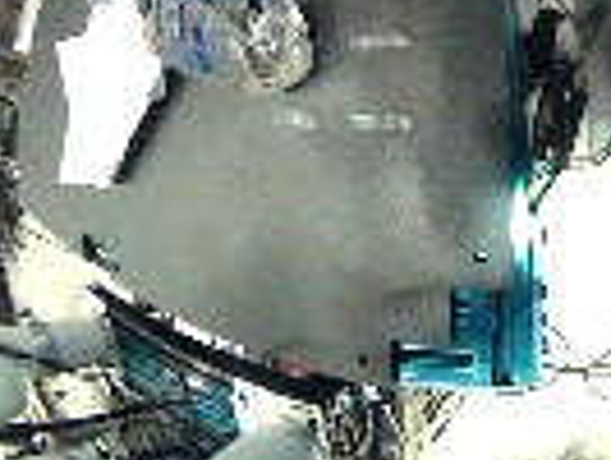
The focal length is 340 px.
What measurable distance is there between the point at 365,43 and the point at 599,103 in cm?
90.6

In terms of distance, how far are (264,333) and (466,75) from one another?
28.8 centimetres

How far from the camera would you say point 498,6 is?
0.598ft

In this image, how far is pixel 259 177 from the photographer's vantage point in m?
0.32

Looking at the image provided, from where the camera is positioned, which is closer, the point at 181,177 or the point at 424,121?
the point at 424,121

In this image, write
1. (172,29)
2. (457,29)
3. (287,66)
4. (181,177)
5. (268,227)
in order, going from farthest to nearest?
(181,177)
(268,227)
(287,66)
(457,29)
(172,29)

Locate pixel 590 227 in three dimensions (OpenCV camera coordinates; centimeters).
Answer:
(80.8, 6.5, 82.4)

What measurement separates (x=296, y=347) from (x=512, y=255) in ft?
0.67

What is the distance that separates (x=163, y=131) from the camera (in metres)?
0.40

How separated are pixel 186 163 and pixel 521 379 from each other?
14.13 inches

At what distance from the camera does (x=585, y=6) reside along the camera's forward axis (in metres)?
0.63

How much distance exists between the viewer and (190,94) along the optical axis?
0.37 meters

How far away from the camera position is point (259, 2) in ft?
0.68

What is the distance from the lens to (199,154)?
1.197ft

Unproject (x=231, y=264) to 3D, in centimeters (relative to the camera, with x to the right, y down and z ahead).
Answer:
(-6.9, 3.4, 35.8)

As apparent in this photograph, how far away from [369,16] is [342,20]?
26 mm

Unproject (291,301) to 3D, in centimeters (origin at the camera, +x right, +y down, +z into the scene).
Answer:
(-1.4, 6.1, 32.5)

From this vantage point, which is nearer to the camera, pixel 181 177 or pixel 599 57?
pixel 181 177

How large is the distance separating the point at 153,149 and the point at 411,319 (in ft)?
1.07

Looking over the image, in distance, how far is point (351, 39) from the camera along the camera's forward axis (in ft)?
0.83

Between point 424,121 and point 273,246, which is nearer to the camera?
point 424,121

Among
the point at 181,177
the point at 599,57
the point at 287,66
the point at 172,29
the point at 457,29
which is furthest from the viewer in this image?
the point at 599,57

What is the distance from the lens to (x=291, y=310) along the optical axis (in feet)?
1.07
